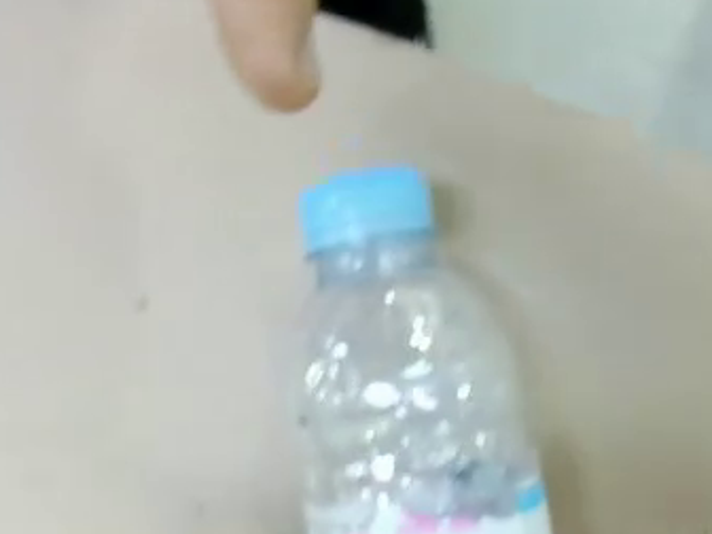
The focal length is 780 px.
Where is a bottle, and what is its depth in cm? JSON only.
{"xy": [422, 486], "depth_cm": 16.9}
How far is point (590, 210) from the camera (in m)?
0.205
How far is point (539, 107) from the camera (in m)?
0.204
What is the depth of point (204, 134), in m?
0.212
